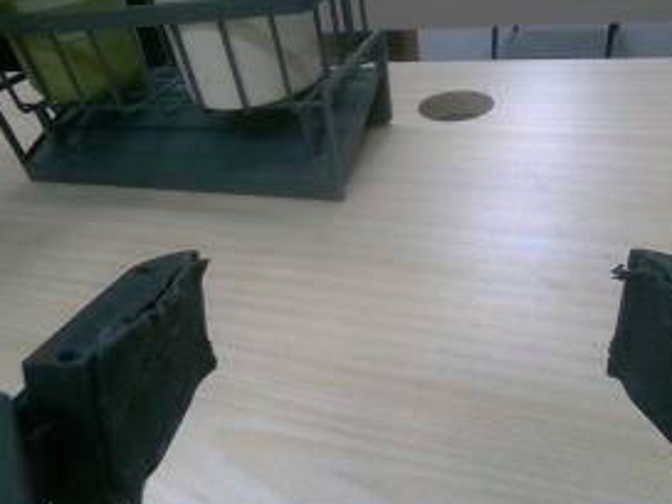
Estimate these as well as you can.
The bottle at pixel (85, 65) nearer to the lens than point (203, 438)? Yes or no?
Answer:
No
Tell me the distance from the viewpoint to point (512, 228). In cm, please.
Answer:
Looks like 24 cm.
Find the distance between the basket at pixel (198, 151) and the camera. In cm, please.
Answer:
Maybe 32 cm.
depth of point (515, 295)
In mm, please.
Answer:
Around 210 mm.
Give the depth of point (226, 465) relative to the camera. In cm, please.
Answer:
About 17 cm.
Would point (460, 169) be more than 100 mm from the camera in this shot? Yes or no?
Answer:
Yes
